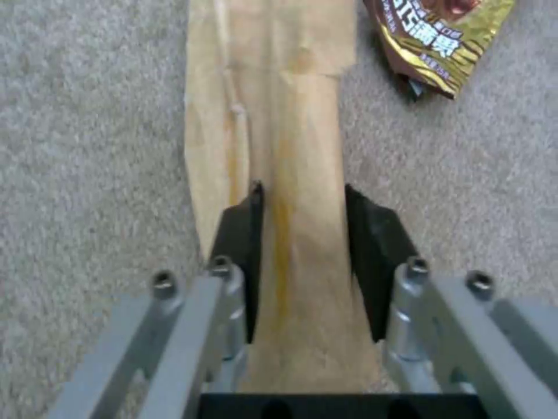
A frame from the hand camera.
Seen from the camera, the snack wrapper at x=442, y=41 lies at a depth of 0.19 m.
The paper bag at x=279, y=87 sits 0.13 m from the camera.
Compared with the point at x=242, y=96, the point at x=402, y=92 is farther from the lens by 0.05 m.
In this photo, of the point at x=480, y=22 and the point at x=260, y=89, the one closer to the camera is the point at x=260, y=89.
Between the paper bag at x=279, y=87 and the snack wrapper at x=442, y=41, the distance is 0.13 m.
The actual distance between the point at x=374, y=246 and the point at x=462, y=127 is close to 0.13 m.
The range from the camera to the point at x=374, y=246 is 0.10 m.
